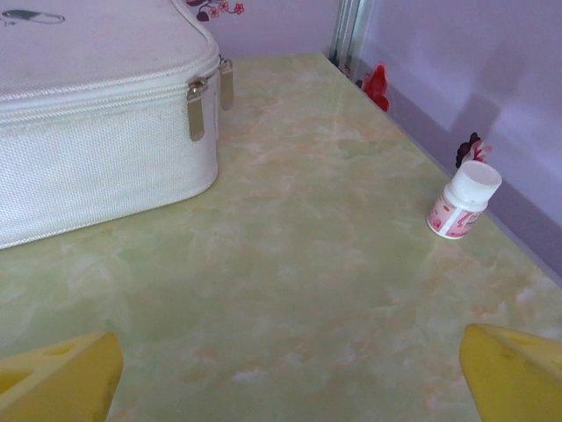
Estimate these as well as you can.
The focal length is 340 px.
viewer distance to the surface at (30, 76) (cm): 16.6
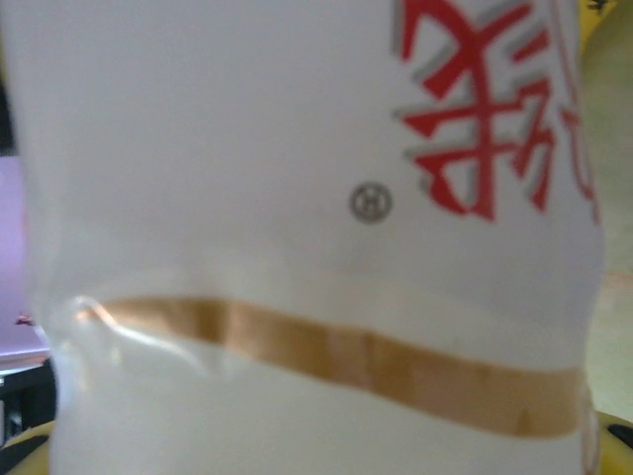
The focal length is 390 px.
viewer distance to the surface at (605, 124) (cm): 15.2
